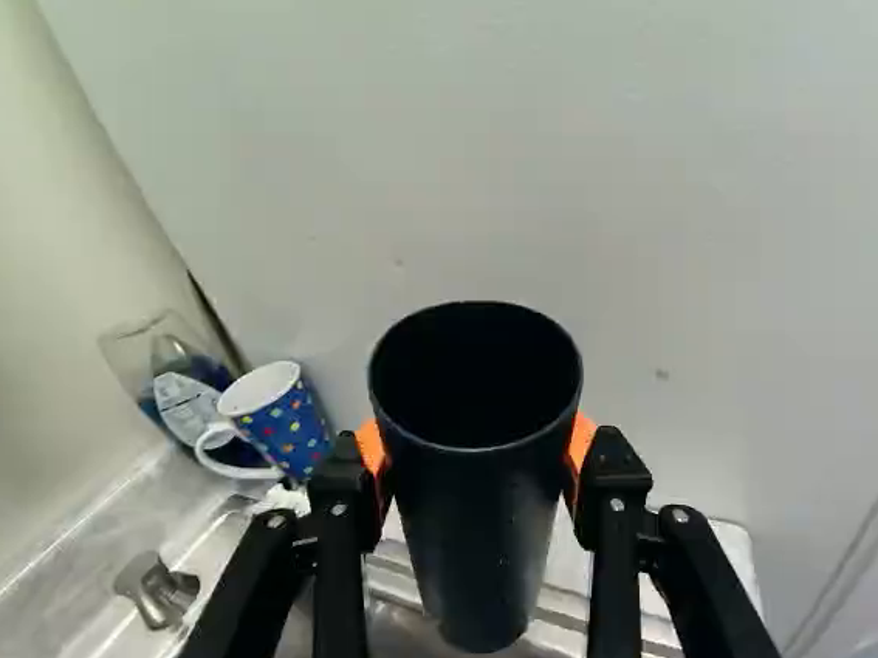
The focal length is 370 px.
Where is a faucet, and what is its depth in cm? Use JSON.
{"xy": [161, 593], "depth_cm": 34.5}
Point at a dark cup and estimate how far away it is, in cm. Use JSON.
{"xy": [476, 381], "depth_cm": 18.1}
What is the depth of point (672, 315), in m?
0.243
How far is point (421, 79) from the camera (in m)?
0.221
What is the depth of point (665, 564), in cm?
11.2
